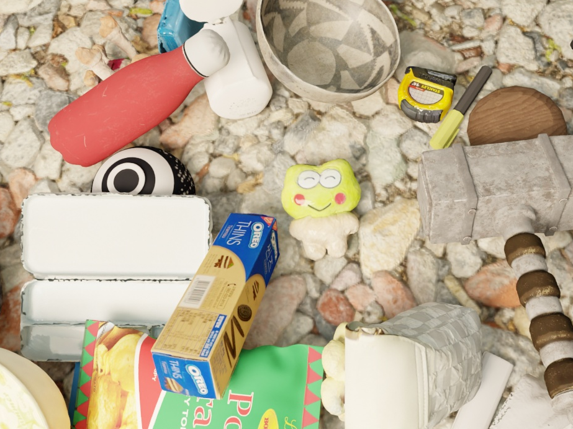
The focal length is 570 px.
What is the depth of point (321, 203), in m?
0.626
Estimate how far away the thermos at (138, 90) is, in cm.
64.1
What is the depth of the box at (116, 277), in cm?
61.7
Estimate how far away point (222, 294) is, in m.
0.537
